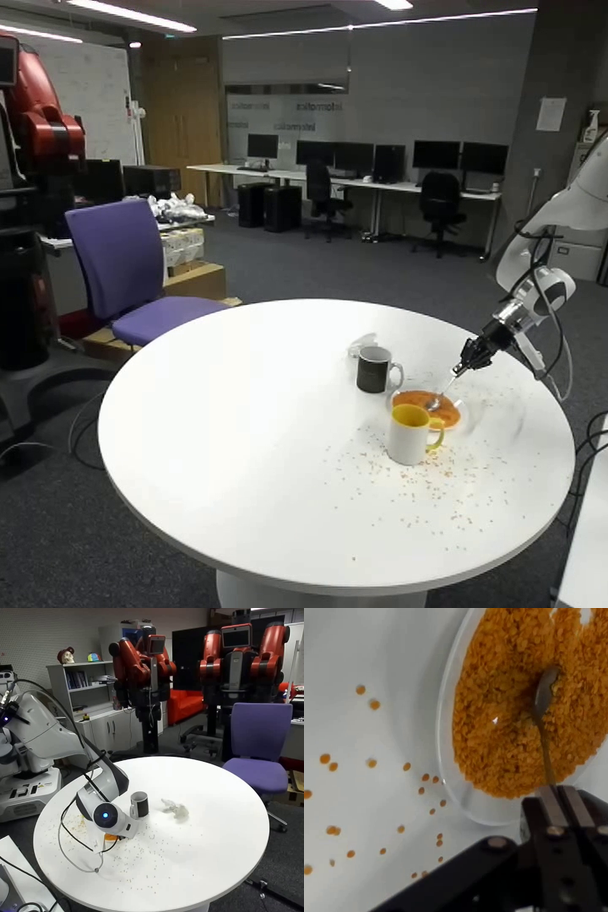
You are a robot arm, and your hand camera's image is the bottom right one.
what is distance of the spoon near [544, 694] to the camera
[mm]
In this image, the depth of the spoon near [544, 694] is roughly 241 millimetres.
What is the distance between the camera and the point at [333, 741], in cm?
Measured from the camera, the point at [333, 741] is 18.0 centimetres away.
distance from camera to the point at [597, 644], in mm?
From the lens, the point at [597, 644] is about 264 millimetres away.
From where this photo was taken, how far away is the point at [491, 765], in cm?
Seen from the camera, the point at [491, 765] lies at a depth of 24.5 centimetres.
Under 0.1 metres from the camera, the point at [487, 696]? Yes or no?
No.
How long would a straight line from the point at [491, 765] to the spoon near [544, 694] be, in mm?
Measured in 3D, the distance from the point at [491, 765] to the spoon near [544, 694] is 53 millimetres.
